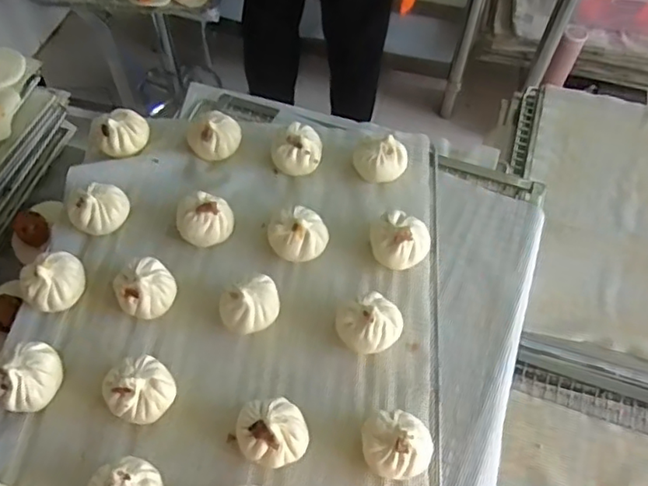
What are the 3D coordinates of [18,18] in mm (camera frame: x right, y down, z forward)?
(-977, -717, 1894)

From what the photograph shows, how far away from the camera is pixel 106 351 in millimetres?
530

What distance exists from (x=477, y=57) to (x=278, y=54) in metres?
0.65

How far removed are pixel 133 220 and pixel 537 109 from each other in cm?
55.7

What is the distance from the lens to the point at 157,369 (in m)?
0.49

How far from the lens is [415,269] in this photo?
589 millimetres

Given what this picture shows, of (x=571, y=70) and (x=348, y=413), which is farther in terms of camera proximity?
(x=571, y=70)

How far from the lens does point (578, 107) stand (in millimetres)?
818

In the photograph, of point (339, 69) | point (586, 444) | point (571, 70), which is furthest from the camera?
point (571, 70)

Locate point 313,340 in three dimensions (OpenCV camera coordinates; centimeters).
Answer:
(-1.0, 9.0, 54.6)

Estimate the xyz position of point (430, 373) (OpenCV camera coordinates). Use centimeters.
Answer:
(9.5, 11.7, 53.0)

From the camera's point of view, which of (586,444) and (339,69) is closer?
(586,444)

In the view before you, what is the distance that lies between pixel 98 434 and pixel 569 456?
1.434 feet

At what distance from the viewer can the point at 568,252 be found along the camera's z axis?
2.313 ft

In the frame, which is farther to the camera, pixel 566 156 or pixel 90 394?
pixel 566 156

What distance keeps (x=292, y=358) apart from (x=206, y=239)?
0.473 ft

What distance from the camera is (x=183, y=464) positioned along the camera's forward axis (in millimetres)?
480

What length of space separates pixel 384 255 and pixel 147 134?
0.29 metres

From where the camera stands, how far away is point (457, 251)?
24.29 inches

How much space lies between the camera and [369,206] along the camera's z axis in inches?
24.80

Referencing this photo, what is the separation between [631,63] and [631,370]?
1.44 m

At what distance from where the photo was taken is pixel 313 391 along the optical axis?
51.8 centimetres

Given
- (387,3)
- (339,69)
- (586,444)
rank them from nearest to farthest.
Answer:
(586,444) < (387,3) < (339,69)
